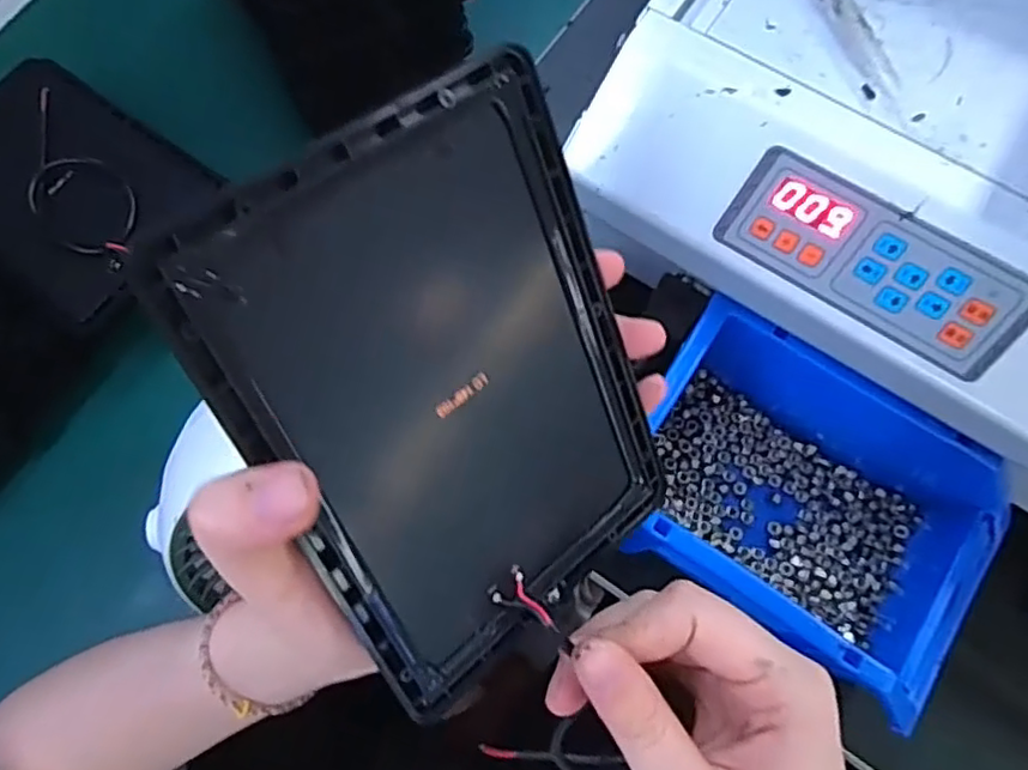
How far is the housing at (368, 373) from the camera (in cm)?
20.1
